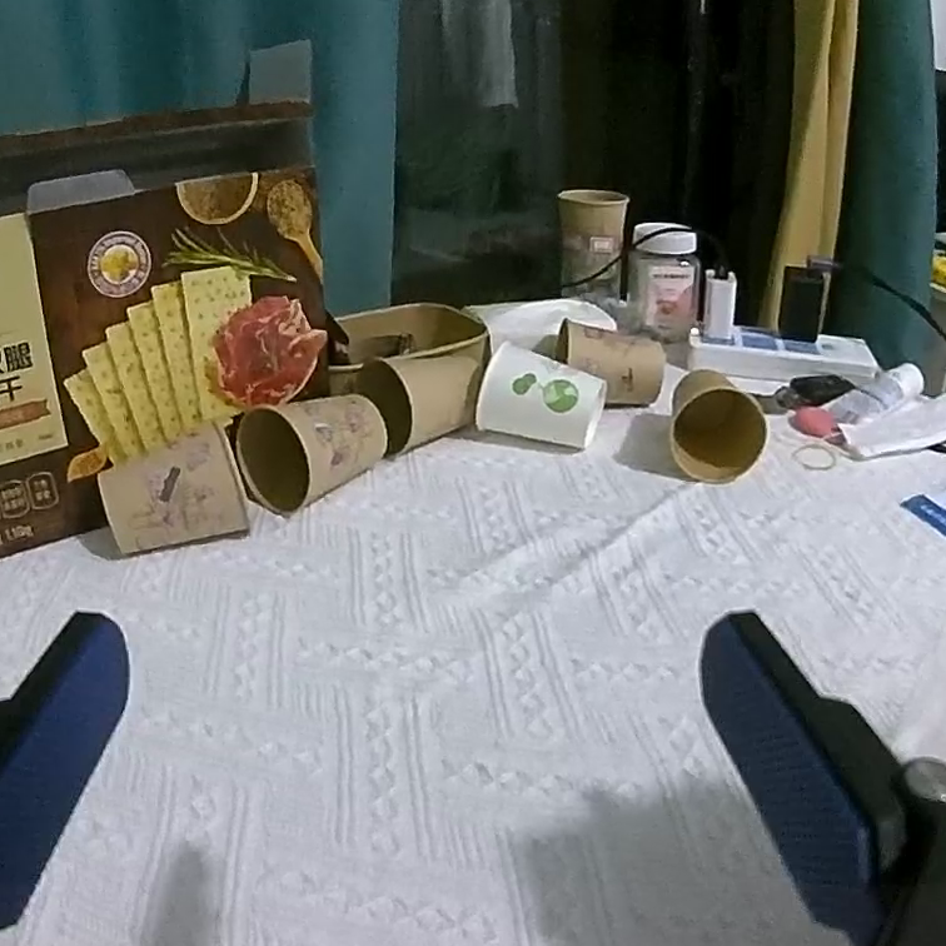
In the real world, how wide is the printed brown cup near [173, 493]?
Probably around 6.0 cm.
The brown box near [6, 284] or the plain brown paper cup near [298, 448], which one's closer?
the brown box
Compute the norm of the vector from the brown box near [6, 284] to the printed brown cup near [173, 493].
16.1 cm
